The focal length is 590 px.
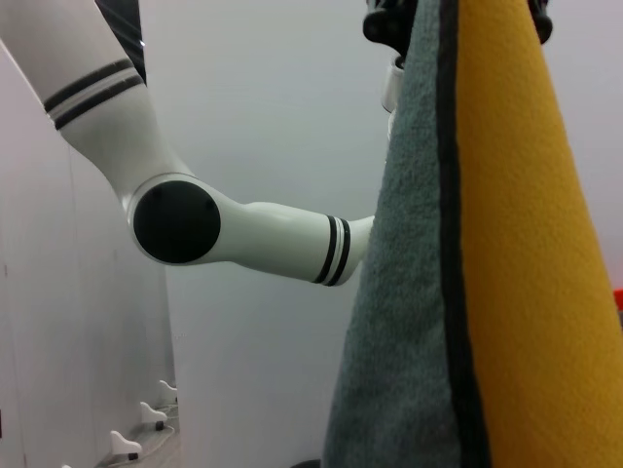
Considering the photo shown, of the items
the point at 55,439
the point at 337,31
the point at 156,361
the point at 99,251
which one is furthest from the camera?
the point at 156,361

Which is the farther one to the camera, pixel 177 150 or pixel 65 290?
pixel 65 290

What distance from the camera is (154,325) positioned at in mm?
3594

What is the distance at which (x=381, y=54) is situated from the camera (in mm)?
708

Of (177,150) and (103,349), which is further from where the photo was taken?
(103,349)

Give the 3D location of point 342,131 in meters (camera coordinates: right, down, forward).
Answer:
(0.029, -0.127, 0.720)

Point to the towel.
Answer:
(408, 292)

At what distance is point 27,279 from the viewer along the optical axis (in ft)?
7.73

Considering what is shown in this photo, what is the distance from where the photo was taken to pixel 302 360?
74.6cm

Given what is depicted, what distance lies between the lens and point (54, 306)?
2.52 m

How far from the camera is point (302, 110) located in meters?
0.72

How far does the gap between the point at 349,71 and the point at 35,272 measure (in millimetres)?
2100

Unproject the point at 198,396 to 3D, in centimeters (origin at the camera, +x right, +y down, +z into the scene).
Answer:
(-15.4, 20.7, 76.1)

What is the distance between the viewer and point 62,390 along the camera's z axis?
99.19 inches

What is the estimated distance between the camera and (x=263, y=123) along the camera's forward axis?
725 millimetres

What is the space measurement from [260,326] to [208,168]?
209 mm

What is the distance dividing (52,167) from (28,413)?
3.368ft

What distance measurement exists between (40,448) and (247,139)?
2107 millimetres
